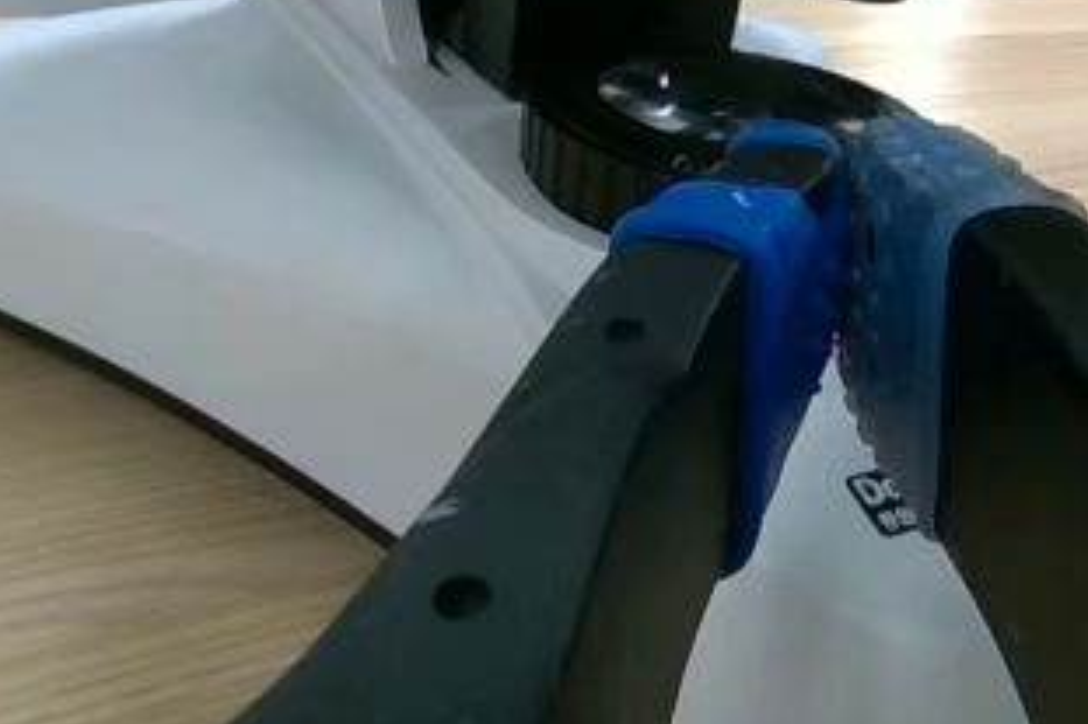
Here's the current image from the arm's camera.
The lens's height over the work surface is 15.3 cm.
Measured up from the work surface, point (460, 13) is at 8.3 cm.
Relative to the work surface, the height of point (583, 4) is 9.1 cm.
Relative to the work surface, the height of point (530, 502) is 10.7 cm.
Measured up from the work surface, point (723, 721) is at 3.4 cm.
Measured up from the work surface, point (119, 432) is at 0.0 cm.
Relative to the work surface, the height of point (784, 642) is 4.4 cm.
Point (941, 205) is 11.2 cm above the work surface.
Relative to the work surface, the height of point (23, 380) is 0.0 cm.
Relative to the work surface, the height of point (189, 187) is 5.2 cm.
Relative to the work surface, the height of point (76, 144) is 5.1 cm.
